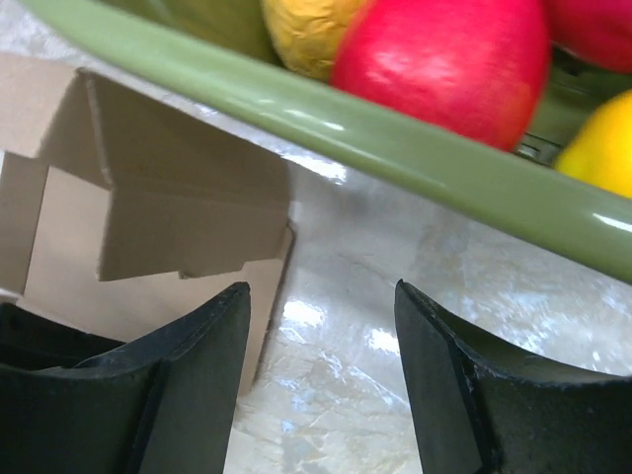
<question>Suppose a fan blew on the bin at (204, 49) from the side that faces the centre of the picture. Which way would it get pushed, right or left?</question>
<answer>Left.</answer>
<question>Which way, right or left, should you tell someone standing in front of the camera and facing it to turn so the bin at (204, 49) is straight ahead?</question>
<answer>Right.</answer>
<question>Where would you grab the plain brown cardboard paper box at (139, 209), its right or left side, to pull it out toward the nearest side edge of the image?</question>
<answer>Left.</answer>
